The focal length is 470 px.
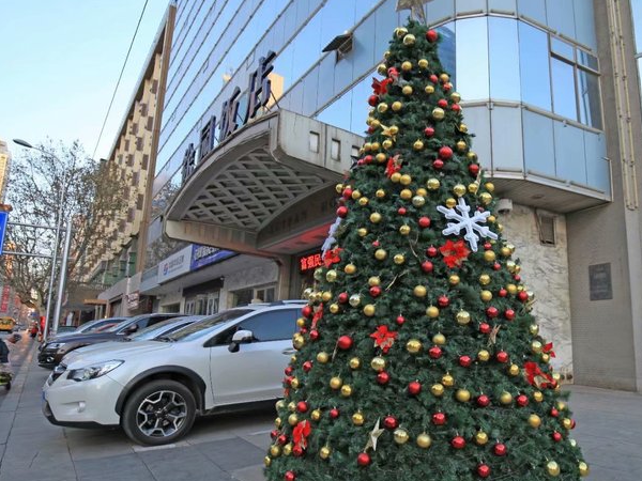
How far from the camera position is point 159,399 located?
5567 millimetres

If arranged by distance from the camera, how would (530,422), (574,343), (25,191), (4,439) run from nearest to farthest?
(530,422) → (4,439) → (574,343) → (25,191)

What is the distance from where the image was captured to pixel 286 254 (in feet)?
56.3

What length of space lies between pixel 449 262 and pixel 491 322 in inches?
18.5

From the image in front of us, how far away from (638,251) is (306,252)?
963cm

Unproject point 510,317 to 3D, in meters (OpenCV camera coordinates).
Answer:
(1.27, 0.52, 3.12)

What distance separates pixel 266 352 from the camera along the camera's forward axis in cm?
626

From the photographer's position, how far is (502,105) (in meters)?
9.66

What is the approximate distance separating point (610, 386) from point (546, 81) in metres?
6.79

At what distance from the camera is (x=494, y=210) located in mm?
3536

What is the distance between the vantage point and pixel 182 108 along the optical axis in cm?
3457

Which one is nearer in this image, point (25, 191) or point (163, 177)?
point (25, 191)

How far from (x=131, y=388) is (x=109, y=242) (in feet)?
144

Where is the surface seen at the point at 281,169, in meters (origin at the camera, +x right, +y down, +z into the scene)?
(-0.96, -1.76, 11.78)

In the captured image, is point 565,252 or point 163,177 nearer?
point 565,252

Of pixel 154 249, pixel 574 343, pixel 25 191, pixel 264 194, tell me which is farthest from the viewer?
pixel 154 249

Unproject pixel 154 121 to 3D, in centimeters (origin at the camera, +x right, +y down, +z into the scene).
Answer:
(-1547, -1112, 4500)

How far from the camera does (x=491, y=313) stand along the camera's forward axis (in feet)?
9.91

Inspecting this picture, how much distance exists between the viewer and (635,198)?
1031 cm

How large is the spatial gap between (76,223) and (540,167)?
2697cm

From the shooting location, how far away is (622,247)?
10111 mm

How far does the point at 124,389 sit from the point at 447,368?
394cm
